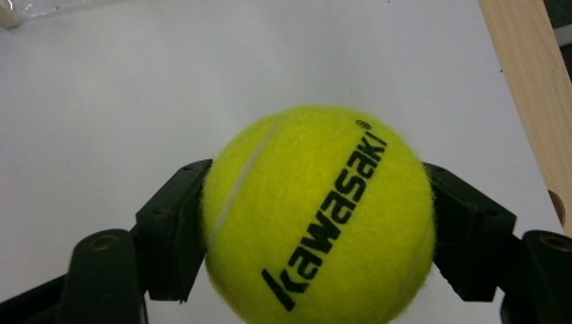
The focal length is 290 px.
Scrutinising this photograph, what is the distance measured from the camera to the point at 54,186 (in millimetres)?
194

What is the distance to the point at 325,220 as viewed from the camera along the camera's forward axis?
6.3 cm

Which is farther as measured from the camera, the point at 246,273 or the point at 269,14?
the point at 269,14

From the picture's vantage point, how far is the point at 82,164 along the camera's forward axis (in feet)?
0.648

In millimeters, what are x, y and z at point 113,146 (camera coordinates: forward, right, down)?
(202, -119, -11)

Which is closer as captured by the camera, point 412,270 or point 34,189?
point 412,270

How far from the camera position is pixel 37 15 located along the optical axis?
0.198 meters

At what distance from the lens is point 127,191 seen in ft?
0.661

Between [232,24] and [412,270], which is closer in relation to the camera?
[412,270]

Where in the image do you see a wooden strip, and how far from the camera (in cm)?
[533,81], 28.7 cm

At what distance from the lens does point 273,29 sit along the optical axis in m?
0.227

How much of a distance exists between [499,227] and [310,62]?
19.1 cm

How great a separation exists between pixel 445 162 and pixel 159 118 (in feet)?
0.760

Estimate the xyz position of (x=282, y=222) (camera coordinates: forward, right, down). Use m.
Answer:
(0.064, -0.001, 0.013)

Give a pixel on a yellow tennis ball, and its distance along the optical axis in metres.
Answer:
[317, 216], 0.063 metres

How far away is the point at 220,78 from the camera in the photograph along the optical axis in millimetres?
218

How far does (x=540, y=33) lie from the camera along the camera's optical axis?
293 mm

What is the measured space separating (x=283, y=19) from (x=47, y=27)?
0.165 meters

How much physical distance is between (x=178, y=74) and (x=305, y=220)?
0.611 feet
